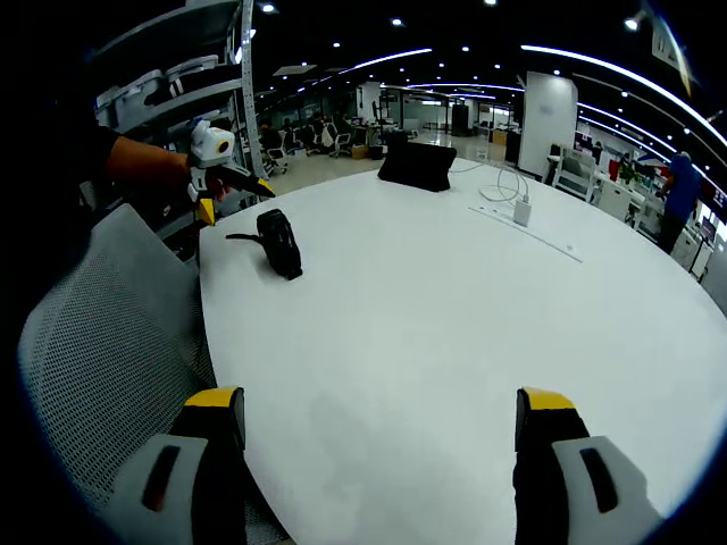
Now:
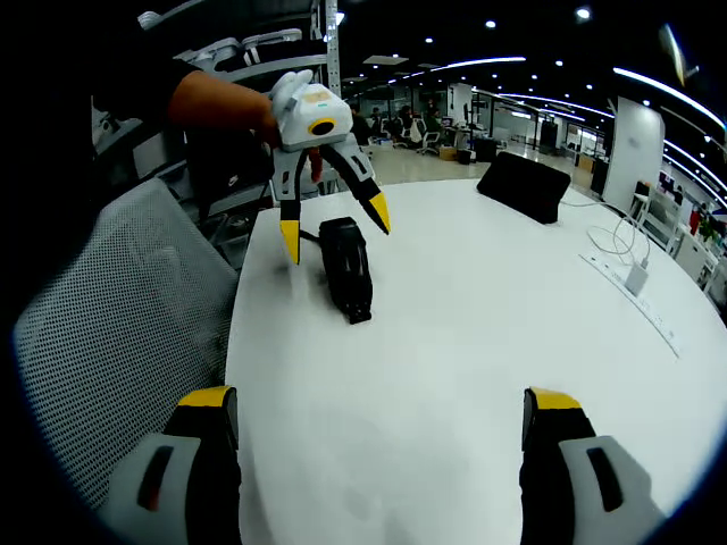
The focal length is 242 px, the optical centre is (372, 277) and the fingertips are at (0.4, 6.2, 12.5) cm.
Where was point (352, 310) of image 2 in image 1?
[289, 271]
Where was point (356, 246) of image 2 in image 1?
[283, 225]
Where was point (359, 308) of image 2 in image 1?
[293, 269]
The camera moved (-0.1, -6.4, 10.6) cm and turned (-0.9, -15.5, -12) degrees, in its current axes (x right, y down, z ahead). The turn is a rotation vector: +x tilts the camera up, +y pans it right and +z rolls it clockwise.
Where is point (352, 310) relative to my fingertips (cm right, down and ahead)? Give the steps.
Match in image 1: (289, 271)
Lens distortion: small
Corrected for the turn = (289, 271) rotated by (0.9, 15.5, 12) degrees = (360, 258)
Shift in y = 258 - 310 = -52 px
Pixels from centre = 258 - 277 = -19 px
Depth = (focal length * move down - pixels from centre * move ahead) / shift = (242 * (-6.4) - (-19) * 10.6) / (-52) = (-1548.8 - (-201.4)) / (-52) = -1347.4 / (-52) = 25.9 cm
Right of the camera = (x - centre x) * depth / focal length = (352 - 372) * 25.9 / 242 = -2.1 cm
Down from the camera = (y - centre y) * depth / focal length = (310 - 277) * 25.9 / 242 = 3.5 cm
From the fingertips = (right, down, depth) - fingertips = (-2.1, 3.5, 25.9) - (0.4, 6.2, 12.5) = (-2.5, -2.7, 13.4) cm
Between the fingers? no
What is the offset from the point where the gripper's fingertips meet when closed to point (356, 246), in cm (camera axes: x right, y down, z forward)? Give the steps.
Match in image 1: (283, 225)
Lens distortion: too large to triangulate
Estimated depth ≈ 24.1 cm
Right of the camera = (x - centre x) * depth / focal length = (356 - 372) * 24.1 / 242 = -1.6 cm
Down from the camera = (y - centre y) * depth / focal length = (246 - 277) * 24.1 / 242 = -3.1 cm
From the fingertips = (right, down, depth) - fingertips = (-1.6, -3.1, 24.1) - (0.4, 6.2, 12.5) = (-2.0, -9.3, 11.6) cm
Between the fingers? no
